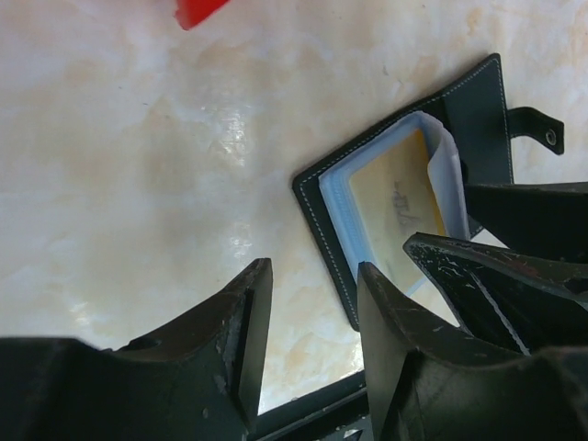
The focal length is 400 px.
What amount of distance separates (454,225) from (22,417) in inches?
7.73

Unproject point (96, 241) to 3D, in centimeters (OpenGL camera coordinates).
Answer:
(-7.3, -0.8, -15.0)

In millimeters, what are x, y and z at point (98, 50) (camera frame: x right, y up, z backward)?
(-65, 57, -135)

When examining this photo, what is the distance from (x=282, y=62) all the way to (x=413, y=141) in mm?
81

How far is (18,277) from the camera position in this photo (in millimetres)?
140

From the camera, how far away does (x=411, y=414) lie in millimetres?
64

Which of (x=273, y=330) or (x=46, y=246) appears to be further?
(x=273, y=330)

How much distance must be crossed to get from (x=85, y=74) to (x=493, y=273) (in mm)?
169

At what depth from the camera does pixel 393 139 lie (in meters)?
0.200

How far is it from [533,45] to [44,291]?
30.8cm

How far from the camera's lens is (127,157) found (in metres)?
0.148

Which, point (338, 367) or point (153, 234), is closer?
point (153, 234)

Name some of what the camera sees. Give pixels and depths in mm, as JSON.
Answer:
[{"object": "counter", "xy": [99, 137], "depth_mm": 142}]

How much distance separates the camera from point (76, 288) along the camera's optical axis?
15.0 cm

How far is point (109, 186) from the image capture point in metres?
0.147

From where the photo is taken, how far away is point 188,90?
153mm

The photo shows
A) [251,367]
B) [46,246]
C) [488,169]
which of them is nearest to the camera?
[251,367]

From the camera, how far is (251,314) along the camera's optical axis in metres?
0.100
